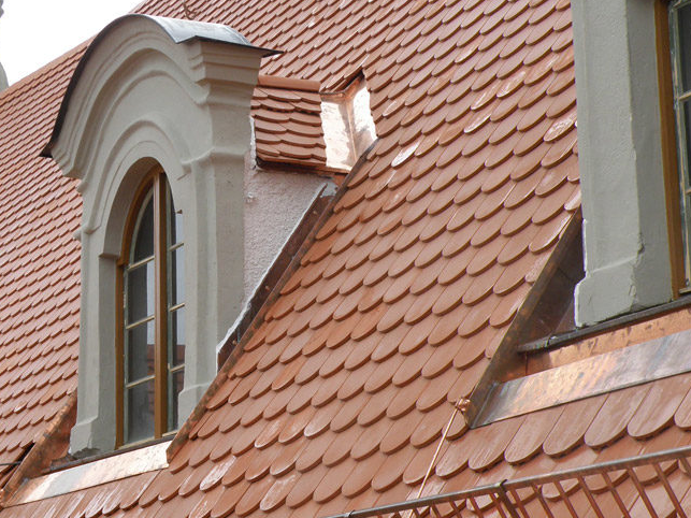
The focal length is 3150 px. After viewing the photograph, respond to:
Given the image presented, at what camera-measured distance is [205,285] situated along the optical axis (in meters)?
13.1

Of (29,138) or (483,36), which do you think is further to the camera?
(29,138)

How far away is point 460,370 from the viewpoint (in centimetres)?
978

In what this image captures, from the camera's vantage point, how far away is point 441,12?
1411 cm

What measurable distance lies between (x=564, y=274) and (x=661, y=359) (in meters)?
1.56

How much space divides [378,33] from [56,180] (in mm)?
6365

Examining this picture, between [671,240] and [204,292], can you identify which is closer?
[671,240]

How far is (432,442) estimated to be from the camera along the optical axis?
954 centimetres

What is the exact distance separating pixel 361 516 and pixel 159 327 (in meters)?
6.40

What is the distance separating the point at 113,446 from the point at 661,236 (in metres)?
6.08

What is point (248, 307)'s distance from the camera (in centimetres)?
1304

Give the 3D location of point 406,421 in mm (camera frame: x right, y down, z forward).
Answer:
(193, 514, 9944)

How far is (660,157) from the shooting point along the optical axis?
28.9ft

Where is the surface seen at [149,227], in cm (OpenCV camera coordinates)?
(-93, -15, 1493)

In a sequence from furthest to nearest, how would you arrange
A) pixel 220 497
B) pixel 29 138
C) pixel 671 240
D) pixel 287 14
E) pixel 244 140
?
pixel 29 138 > pixel 287 14 > pixel 244 140 > pixel 220 497 > pixel 671 240

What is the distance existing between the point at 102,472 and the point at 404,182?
7.44 ft

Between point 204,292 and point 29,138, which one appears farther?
point 29,138

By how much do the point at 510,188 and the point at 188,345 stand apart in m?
2.78

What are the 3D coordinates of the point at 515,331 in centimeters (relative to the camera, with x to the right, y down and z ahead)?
(51, 22, 954)

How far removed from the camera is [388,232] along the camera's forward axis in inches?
469

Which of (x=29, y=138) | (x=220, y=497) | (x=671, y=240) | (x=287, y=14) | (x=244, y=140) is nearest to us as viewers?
(x=671, y=240)

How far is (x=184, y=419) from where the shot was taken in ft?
42.0

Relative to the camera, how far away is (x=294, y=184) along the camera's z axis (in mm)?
13529
